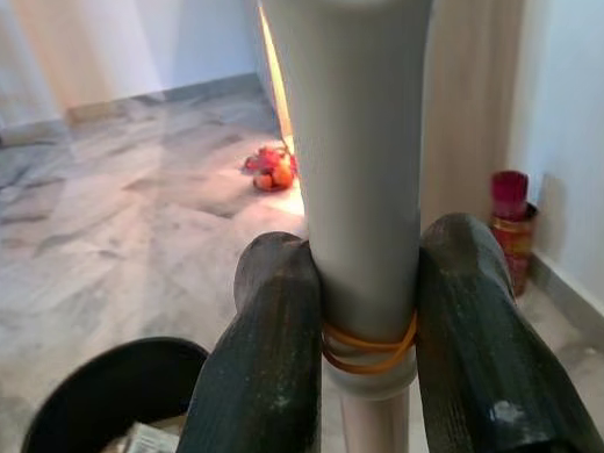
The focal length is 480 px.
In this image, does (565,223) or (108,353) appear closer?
(108,353)

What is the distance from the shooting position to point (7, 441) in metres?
1.021

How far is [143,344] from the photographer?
2.724ft

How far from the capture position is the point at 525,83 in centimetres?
102.3

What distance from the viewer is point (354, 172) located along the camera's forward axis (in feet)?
0.232

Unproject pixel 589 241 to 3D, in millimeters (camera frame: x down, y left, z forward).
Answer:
(30, -592, 934)

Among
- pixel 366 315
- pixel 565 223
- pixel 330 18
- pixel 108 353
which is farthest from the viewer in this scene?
pixel 565 223

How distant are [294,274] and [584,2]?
986 mm

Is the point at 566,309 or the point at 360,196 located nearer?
the point at 360,196

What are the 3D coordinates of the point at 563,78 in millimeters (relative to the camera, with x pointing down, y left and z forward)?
(-294, -519, 903)

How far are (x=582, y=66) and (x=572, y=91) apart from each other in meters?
0.052

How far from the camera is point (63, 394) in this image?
0.768 meters

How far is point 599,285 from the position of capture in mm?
933

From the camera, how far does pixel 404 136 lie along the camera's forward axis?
7.0 centimetres

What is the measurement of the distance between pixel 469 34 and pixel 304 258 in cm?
102.7

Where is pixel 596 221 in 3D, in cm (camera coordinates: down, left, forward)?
(-1.1, -58.8, 90.4)

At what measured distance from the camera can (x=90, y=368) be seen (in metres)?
0.805

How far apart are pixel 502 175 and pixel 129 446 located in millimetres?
877

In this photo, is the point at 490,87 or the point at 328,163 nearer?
the point at 328,163

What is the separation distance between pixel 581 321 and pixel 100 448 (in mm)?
981

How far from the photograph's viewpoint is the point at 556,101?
3.067ft

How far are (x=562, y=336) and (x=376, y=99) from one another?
3.711ft

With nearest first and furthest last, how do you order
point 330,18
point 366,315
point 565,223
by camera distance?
point 330,18
point 366,315
point 565,223
